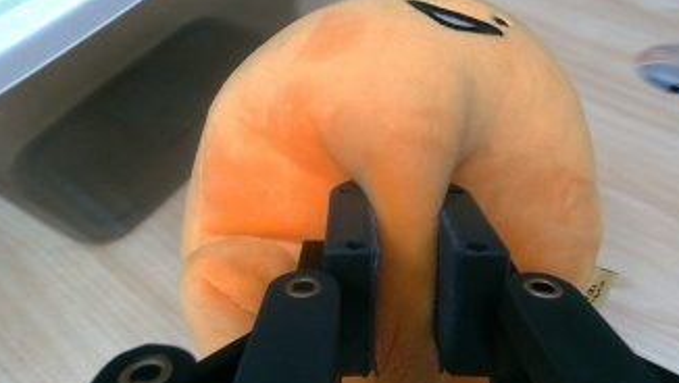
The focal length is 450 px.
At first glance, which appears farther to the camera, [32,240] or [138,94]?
[138,94]

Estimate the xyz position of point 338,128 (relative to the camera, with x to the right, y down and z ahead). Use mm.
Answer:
(0, -15, 109)

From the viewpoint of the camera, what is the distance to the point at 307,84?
0.113m

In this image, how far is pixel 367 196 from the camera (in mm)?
104

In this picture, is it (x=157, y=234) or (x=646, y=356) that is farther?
(x=157, y=234)

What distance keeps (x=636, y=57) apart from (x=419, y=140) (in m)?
0.285

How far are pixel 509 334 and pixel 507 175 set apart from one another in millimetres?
61

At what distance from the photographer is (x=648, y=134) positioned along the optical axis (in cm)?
26.4

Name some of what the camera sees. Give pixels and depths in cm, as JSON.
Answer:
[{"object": "soft round orange plush toy", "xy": [400, 125], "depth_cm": 9.8}]

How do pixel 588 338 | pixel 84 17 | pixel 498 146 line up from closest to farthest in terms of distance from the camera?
1. pixel 588 338
2. pixel 498 146
3. pixel 84 17

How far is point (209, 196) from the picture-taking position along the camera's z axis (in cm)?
13.1

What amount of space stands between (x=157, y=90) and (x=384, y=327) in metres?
0.295

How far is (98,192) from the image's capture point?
0.944 ft

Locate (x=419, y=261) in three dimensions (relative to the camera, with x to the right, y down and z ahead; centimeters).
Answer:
(1.7, 1.5, 9.5)

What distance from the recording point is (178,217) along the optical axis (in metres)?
0.271

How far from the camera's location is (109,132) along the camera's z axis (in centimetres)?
31.7

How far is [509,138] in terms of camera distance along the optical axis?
0.119m

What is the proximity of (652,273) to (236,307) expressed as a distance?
207 millimetres
